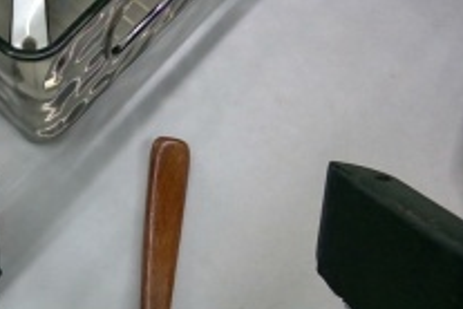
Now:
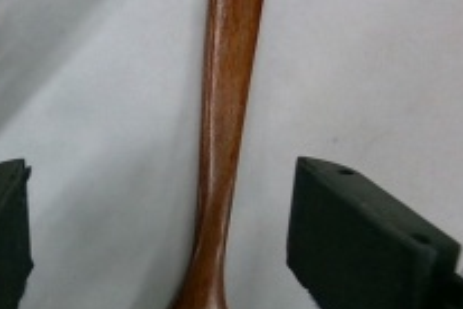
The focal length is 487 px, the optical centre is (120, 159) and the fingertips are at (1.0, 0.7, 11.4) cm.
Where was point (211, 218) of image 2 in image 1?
out of view
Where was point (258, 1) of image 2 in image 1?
[180, 209]
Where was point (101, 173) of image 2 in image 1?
out of view
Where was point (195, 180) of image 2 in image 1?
out of view
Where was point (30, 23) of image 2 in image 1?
[17, 224]
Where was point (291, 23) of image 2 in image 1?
[205, 223]
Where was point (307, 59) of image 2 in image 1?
[218, 249]
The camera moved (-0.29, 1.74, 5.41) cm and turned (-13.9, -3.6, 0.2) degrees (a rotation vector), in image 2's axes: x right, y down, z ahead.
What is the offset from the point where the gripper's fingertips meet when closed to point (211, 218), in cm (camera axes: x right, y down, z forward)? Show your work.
Same point in image 1: out of view, so can't triangulate
Depth by eye: about 13.1 cm
Right of the camera = (x - centre x) * depth / focal length = (211 - 120) * 13.1 / 487 = 2.4 cm
Down from the camera = (y - centre y) * depth / focal length = (218 - 159) * 13.1 / 487 = 1.6 cm
Offset = (right, down, depth) - fingertips = (2.4, 1.6, 13.1) - (1.0, 0.7, 11.4) = (1.4, 0.9, 1.7) cm
Between the fingers? maybe
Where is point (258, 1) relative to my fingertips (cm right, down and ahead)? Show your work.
Same point in image 1: (180, 209)
Lens distortion: small
Corrected for the turn = (180, 209) rotated by (13.9, 3.6, -0.2) degrees = (212, 90)
Parallax in y = 90 - 1 = 89 px
Pixels from centre = 90 - 159 = -69 px
Depth = (focal length * move down - pixels from centre * move ahead) / parallax = (487 * 1.74 - (-69) * 5.41) / 89 = (847.38 - (-373.29)) / 89 = 1220.67 / 89 = 13.7 cm
Right of the camera = (x - centre x) * depth / focal length = (258 - 120) * 13.7 / 487 = 3.9 cm
Down from the camera = (y - centre y) * depth / focal length = (1 - 159) * 13.7 / 487 = -4.4 cm
Offset = (right, down, depth) - fingertips = (3.9, -4.4, 13.7) - (1.0, 0.7, 11.4) = (2.9, -5.1, 2.3) cm
Between the fingers? no
